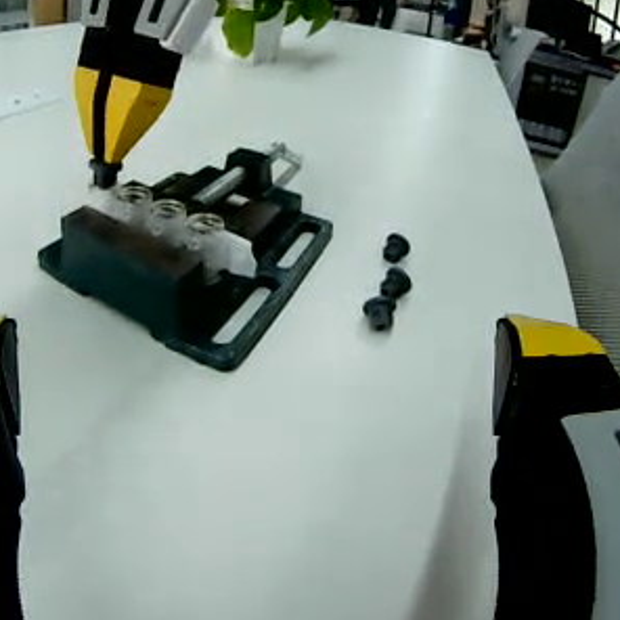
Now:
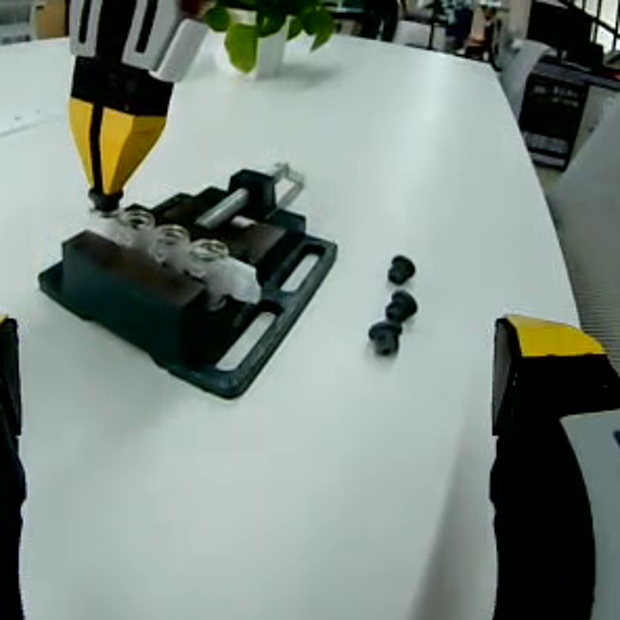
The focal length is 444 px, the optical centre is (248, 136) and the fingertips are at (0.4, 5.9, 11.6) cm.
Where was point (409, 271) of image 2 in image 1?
[404, 249]
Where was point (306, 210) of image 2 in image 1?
[303, 189]
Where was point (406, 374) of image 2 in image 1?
[402, 351]
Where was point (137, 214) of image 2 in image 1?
[135, 190]
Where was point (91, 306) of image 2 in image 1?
[89, 281]
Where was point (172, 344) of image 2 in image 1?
[169, 317]
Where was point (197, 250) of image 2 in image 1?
[195, 224]
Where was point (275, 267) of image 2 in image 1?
[271, 243]
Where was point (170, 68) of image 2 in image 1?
[179, 39]
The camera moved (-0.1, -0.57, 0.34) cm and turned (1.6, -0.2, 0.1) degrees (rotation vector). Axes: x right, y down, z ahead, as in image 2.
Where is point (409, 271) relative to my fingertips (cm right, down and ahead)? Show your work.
In image 1: (404, 249)
Lens distortion: too large to triangulate
Estimated depth ≈ 27.0 cm
Right of the camera ≈ 10.6 cm
Down from the camera ≈ 8.9 cm
From the fingertips = (right, down, depth) − fingertips = (10.6, 8.9, 27.0) − (0.4, 5.9, 11.6) = (10.2, 3.0, 15.4) cm
Between the fingers? no
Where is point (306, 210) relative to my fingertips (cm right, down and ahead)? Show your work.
In image 1: (303, 189)
Lens distortion: small
Without the rotation = (303, 189) rotated by (-1.6, 0.2, -0.1) degrees = (305, 202)
Disparity in y = 202 − 210 = -8 px, too small to triangulate
Estimated depth ≈ 36.6 cm
Right of the camera ≈ 4.9 cm
Down from the camera ≈ 6.2 cm
From the fingertips = (right, down, depth) − fingertips = (4.9, 6.2, 36.6) − (0.4, 5.9, 11.6) = (4.5, 0.3, 25.0) cm
Between the fingers? no
